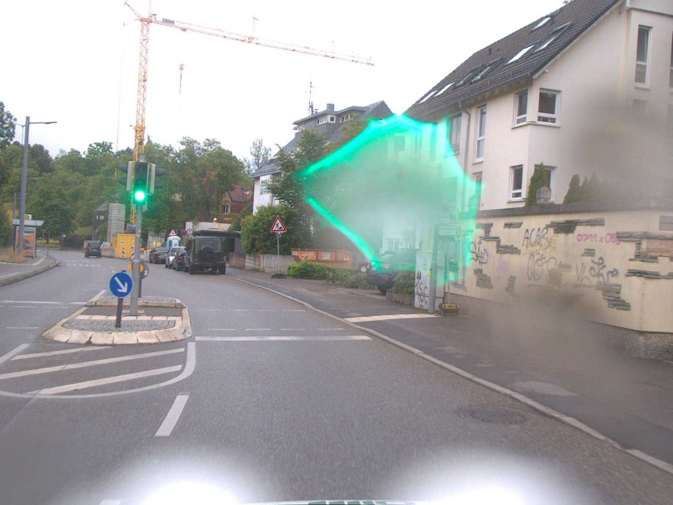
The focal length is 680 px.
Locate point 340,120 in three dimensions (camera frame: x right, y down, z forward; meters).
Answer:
(0.38, -11.14, 59.84)

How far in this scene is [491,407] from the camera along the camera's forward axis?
6.99 m

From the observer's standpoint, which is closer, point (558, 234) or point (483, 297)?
point (558, 234)

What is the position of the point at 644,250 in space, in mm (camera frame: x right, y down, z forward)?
(4468, -29, 9935)

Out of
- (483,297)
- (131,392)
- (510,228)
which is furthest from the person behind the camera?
(483,297)

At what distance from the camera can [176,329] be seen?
11.6 m

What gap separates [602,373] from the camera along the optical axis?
8.54m

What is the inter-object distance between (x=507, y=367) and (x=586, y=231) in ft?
11.9

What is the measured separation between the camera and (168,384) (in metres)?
7.69

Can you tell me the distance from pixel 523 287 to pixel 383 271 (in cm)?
1041

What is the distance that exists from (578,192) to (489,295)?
31.4 ft

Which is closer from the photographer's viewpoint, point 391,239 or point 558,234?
point 558,234

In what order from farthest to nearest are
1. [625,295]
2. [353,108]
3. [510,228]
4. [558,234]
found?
[353,108] → [510,228] → [558,234] → [625,295]

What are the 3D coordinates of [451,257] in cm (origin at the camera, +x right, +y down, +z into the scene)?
(286, 12, 1697)

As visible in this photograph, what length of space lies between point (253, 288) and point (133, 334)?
15.3 meters

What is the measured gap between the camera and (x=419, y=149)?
118 ft

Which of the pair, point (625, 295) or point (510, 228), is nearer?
point (625, 295)

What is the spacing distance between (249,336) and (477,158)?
20.1 meters

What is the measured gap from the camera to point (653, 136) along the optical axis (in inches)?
1065

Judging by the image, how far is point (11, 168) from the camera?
6607cm

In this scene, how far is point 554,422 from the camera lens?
6.33 m

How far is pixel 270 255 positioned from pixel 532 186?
19.4 m

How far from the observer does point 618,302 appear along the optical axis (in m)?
10.4
